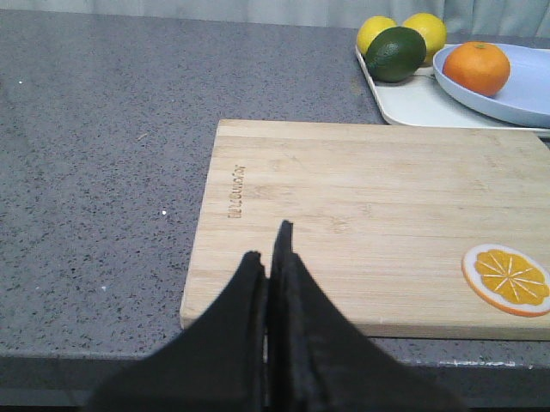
Question: Which is closer: the spot at pixel (223, 311), the spot at pixel (302, 202)?
[a] the spot at pixel (223, 311) [b] the spot at pixel (302, 202)
Answer: [a]

Question: The spot at pixel (37, 333) and the spot at pixel (30, 254): which of them is farther from the lens?
[a] the spot at pixel (37, 333) [b] the spot at pixel (30, 254)
Answer: [b]

Question: Give me the depth of the spot at pixel (270, 91).
[a] 532 mm [b] 305 mm [c] 928 mm
Answer: [a]

Question: Quick sanity check: the spot at pixel (89, 303) more than 100 mm out from the camera?
[a] No [b] Yes
Answer: [b]

Question: Need depth of the spot at pixel (409, 328) from the camera.
[a] 25 mm [b] 118 mm [c] 54 mm [d] 254 mm
Answer: [d]

